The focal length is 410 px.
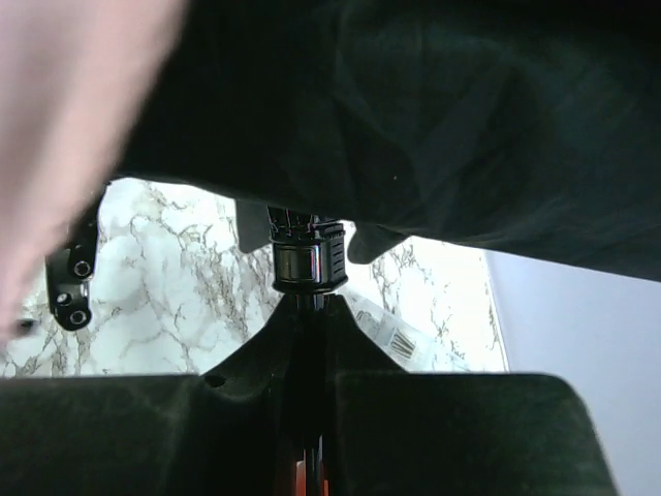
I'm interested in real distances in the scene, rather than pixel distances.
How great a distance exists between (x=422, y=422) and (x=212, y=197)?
0.567 metres

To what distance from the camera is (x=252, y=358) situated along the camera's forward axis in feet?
0.284

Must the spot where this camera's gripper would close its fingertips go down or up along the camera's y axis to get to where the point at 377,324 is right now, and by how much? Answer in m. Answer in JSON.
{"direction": "down", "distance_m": 0.093}

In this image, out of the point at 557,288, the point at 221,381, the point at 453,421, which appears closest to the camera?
the point at 453,421

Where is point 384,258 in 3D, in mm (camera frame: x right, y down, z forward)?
(82, 14, 648)

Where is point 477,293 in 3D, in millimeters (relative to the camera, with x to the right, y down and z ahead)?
(252, 76, 707)

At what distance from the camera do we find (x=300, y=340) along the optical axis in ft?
0.340

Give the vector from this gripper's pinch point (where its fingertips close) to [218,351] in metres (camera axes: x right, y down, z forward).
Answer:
(-0.142, 0.111, 0.373)

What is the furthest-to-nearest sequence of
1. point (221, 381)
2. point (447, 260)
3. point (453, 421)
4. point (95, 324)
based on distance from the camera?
point (447, 260)
point (95, 324)
point (221, 381)
point (453, 421)

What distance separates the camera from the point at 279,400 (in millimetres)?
61

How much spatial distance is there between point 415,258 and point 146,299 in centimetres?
40.9

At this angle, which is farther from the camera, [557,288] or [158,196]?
[557,288]

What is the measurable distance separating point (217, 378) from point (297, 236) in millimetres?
50

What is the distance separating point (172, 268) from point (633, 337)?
0.603 meters

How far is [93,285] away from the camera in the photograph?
0.484m

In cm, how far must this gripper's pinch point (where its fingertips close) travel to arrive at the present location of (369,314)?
47.4

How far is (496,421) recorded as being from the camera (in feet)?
0.103

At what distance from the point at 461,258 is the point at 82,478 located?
2.368 ft

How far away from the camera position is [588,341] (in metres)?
0.577

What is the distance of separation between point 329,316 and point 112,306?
0.460m

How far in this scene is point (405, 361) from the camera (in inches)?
24.21

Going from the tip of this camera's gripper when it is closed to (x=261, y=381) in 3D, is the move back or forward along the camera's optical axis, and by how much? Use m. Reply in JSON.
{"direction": "back", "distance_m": 0.077}

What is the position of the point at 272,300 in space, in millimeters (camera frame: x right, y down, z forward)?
(-85, 69, 563)

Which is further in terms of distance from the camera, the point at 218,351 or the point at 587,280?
the point at 587,280

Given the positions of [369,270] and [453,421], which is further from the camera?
[369,270]

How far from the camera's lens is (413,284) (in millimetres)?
659

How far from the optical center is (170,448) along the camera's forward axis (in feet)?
0.100
